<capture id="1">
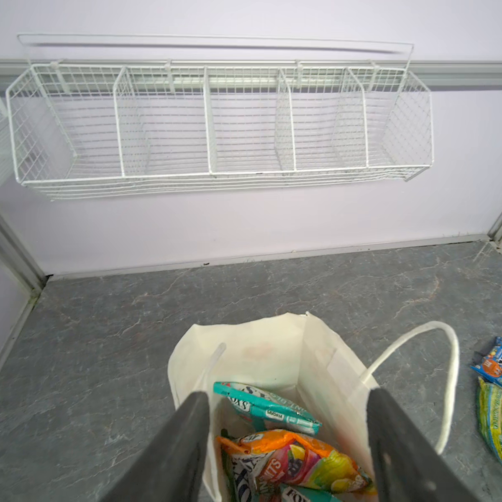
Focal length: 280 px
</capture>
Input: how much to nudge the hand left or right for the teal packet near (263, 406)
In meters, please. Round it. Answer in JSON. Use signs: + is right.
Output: {"right_m": -0.02}
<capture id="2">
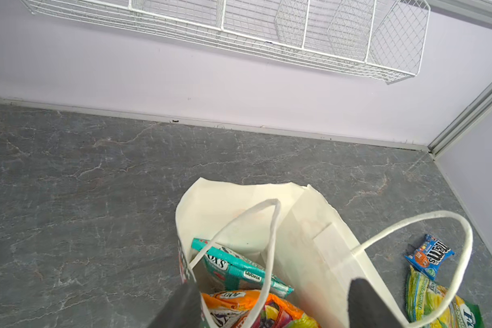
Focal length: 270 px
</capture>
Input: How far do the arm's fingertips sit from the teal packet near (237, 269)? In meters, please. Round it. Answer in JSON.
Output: {"value_m": 0.25}
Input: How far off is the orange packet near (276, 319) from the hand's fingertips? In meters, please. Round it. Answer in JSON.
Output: {"value_m": 0.25}
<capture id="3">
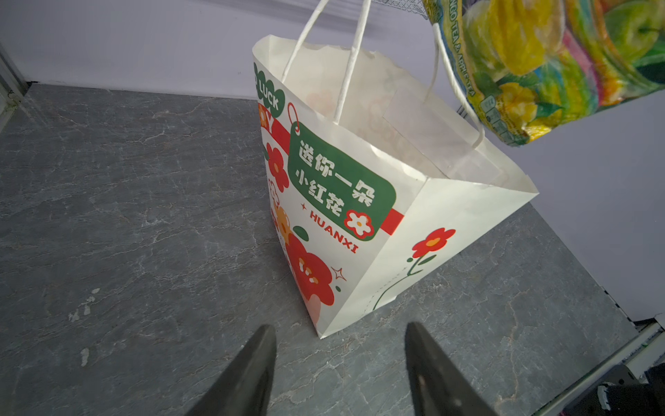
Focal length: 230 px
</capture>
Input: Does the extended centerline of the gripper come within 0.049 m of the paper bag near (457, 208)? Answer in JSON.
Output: {"value": false}
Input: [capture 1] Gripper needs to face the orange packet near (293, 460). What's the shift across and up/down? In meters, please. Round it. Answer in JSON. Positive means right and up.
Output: {"right_m": 0.01, "up_m": -0.23}
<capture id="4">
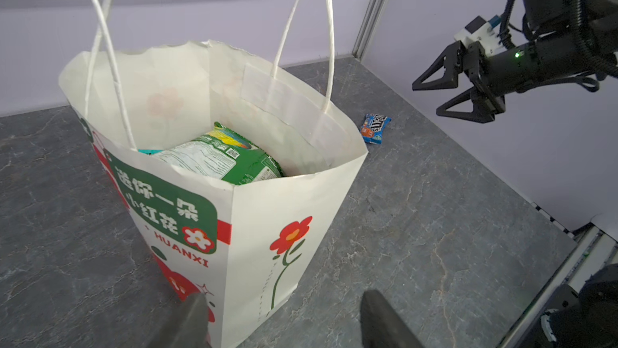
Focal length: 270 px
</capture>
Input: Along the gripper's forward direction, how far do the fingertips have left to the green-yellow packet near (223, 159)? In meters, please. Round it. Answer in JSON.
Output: {"value_m": 0.17}
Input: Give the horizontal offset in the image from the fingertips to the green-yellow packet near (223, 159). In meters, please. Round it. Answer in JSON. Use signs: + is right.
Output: {"right_m": -0.05}
